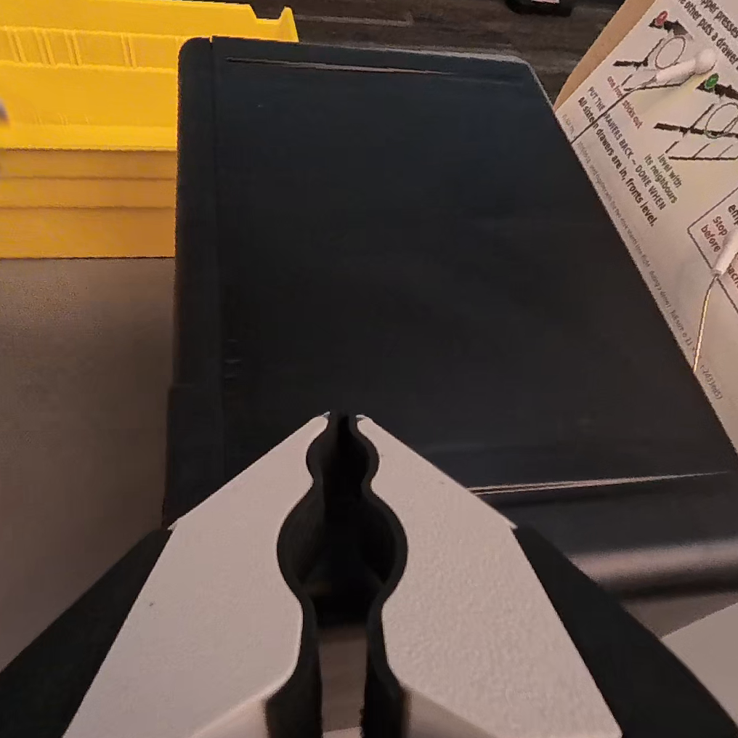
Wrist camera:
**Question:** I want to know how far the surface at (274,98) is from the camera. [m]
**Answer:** About 0.255 meters from the camera.

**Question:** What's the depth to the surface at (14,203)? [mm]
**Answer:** The surface at (14,203) sits about 438 millimeters away.

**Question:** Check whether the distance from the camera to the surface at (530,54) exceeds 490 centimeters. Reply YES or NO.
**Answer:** NO.

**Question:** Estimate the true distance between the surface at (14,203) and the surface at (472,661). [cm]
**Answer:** It's about 48.0 centimeters.

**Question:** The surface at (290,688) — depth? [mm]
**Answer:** 65 millimeters.

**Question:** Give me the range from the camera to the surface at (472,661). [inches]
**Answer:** Its depth is about 2.7 inches.

